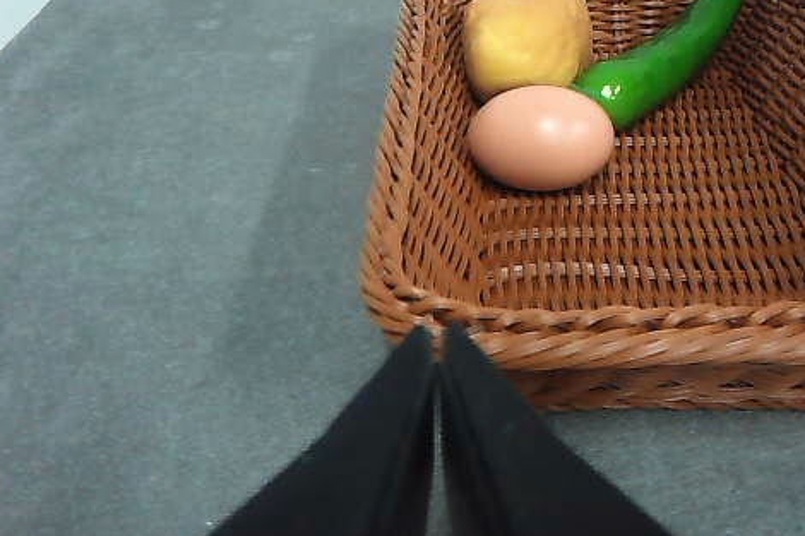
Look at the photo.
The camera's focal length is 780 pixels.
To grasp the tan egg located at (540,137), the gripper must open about 5.9 centimeters.
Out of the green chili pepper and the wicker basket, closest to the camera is the wicker basket.
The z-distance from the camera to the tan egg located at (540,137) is 30.6 centimeters.
